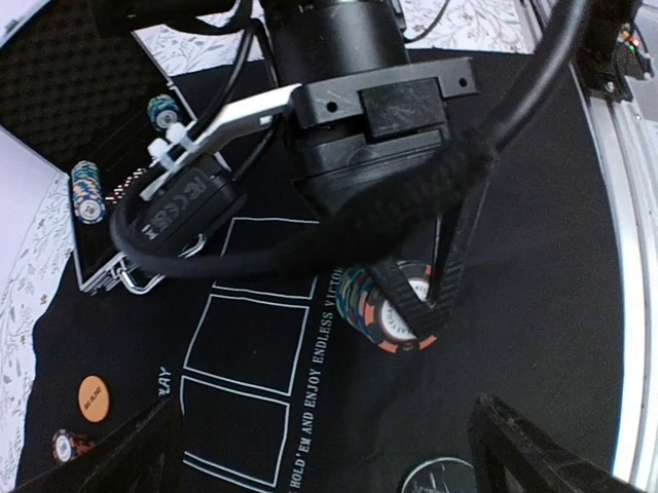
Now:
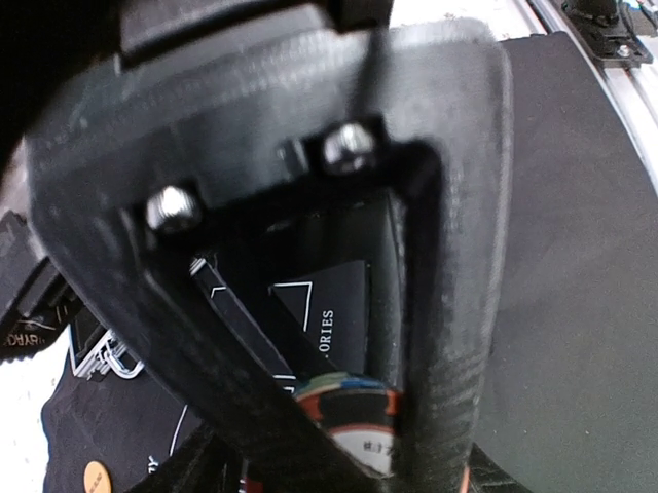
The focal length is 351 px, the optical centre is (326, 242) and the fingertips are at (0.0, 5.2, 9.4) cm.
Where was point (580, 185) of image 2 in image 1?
[552, 185]
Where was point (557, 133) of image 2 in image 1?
[543, 140]
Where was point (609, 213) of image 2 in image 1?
[568, 210]
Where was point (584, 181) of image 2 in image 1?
[556, 182]
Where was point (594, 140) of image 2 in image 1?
[570, 153]
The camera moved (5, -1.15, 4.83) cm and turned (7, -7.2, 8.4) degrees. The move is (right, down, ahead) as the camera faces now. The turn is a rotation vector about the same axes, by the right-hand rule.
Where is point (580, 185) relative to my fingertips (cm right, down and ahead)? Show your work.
Match in image 1: (552, 185)
Lens distortion: too large to triangulate
Depth by eye ~ 19.4 cm
Right of the camera ~ 17.3 cm
Down from the camera ~ -3.9 cm
Offset = (right, down, depth) - fingertips = (17.3, -3.9, 19.4) - (0.0, 5.2, 9.4) = (17.3, -9.1, 10.0) cm
If I closed now, would that point be between the fingertips? no
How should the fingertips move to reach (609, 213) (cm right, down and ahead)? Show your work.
Match in image 1: (568, 210)
Lens distortion: too large to triangulate
Depth by eye ~ 17.7 cm
Right of the camera ~ 18.4 cm
Down from the camera ~ -1.9 cm
Offset = (right, down, depth) - fingertips = (18.4, -1.9, 17.7) - (0.0, 5.2, 9.4) = (18.4, -7.1, 8.3) cm
If I closed now, would that point be between the fingertips? no
